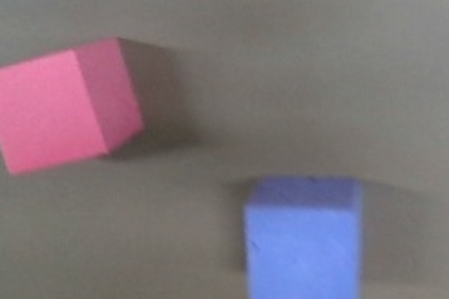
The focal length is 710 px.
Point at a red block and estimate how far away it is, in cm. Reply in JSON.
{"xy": [62, 106], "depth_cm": 37.5}
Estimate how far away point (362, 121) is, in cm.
42.5
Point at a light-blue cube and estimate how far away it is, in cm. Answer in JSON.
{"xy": [302, 223], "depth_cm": 37.9}
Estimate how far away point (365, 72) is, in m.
0.420
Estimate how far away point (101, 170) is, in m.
0.448
